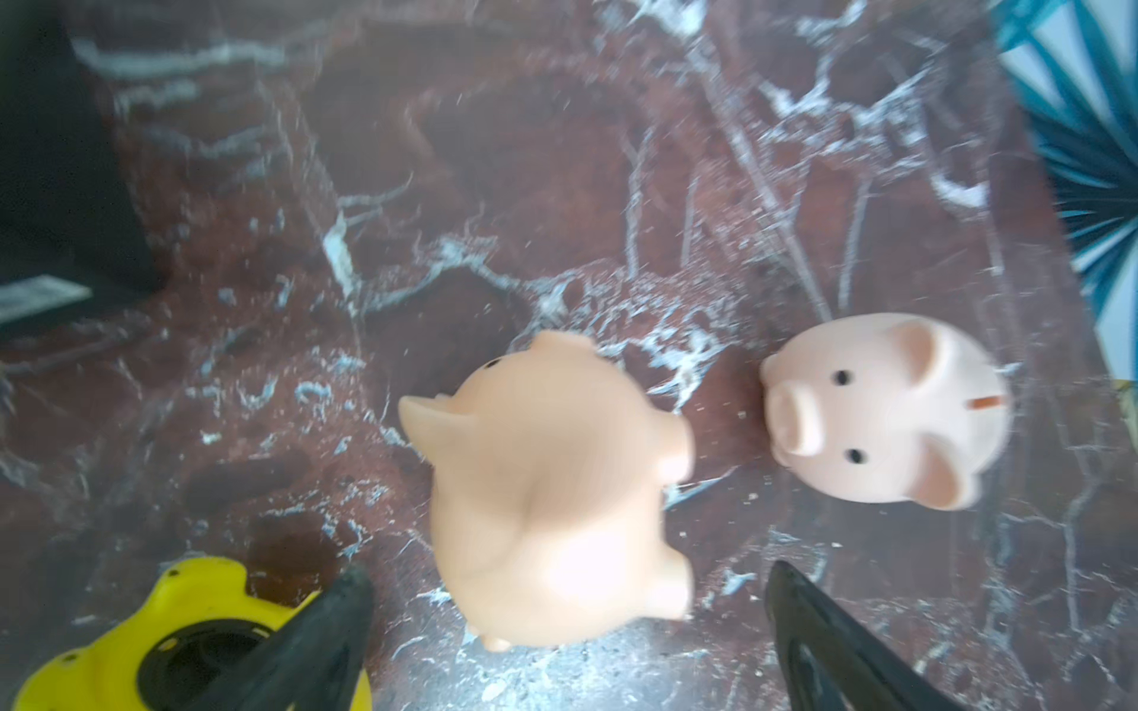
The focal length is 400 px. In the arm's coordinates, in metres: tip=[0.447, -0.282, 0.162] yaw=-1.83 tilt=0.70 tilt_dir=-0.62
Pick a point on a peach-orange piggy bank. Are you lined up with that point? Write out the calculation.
Peach-orange piggy bank: at (551, 448)
Spot straight below the gripper: (535, 540)
Gap right in the picture: about 0.006 m
Gap up in the picture: about 0.027 m
Picture right, in the arm's axes = (cos(yaw), sin(yaw)) = (cos(-1.83), sin(-1.83)) = (-0.256, -0.967)
Picture up, in the arm's axes = (-sin(yaw), cos(yaw)) = (0.967, -0.256)
Move = gap right * picture right + gap up * picture up = 0.006 * (-0.256, -0.967) + 0.027 * (0.967, -0.256) = (0.025, -0.013) m
Target = tip + move = (0.447, -0.282) + (0.025, -0.013) = (0.472, -0.295) m
Distance to move = sqrt(0.025^2 + (-0.013)^2) = 0.028 m
Lined up (within 0.02 m)? 0.028 >= 0.02, so no
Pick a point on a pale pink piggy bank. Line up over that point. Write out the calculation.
Pale pink piggy bank: at (886, 391)
Spot straight below the gripper: (535, 540)
Gap right in the picture: about 0.174 m
Gap up in the picture: about 0.051 m
Picture right, in the arm's axes = (cos(yaw), sin(yaw)) = (cos(-1.83), sin(-1.83)) = (-0.256, -0.967)
Picture up, in the arm's axes = (-sin(yaw), cos(yaw)) = (0.967, -0.256)
Move = gap right * picture right + gap up * picture up = 0.174 * (-0.256, -0.967) + 0.051 * (0.967, -0.256) = (0.005, -0.181) m
Target = tip + move = (0.447, -0.282) + (0.005, -0.181) = (0.452, -0.463) m
Distance to move = sqrt(0.005^2 + (-0.181)^2) = 0.181 m
Lined up before moving (within 0.02 m)? 0.181 >= 0.02, so no
